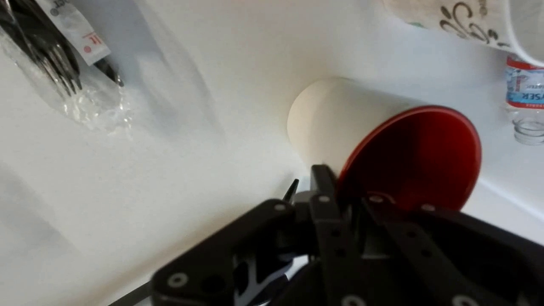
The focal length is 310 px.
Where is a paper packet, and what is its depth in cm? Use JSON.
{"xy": [72, 27], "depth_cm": 16.8}
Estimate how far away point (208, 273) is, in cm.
8.7
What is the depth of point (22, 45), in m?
0.16
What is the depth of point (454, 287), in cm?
7.3
